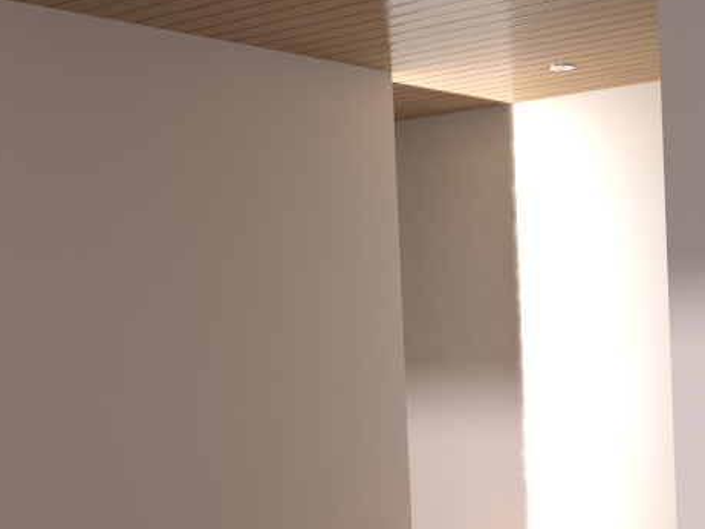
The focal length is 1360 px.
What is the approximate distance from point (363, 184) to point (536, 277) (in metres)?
1.50

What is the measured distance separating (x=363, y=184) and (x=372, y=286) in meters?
0.44

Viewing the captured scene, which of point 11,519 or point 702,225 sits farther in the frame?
point 11,519

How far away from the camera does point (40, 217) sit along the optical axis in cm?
453

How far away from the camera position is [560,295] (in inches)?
271

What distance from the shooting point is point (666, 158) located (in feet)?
10.9

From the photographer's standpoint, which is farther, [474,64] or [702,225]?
[474,64]

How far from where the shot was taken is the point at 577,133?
22.4ft

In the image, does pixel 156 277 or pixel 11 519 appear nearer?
pixel 11 519

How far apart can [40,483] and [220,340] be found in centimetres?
97

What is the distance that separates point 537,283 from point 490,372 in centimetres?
55

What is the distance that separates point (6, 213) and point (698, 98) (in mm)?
2275

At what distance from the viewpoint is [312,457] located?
5.50 m

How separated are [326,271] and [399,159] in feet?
6.70

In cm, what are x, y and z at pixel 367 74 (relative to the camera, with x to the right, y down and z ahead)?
(7, -82, 592)

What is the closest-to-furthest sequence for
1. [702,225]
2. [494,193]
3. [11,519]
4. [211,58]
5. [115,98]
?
[702,225]
[11,519]
[115,98]
[211,58]
[494,193]

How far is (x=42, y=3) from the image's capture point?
4.57 m

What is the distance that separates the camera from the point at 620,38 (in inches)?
217

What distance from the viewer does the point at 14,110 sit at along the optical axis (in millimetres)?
4487

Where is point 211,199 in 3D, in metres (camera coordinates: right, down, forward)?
(-0.53, -0.24, 5.15)

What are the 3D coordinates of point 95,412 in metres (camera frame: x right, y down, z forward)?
(-0.88, 0.51, 4.65)

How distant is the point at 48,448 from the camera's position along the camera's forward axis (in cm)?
449

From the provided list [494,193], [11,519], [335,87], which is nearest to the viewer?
[11,519]
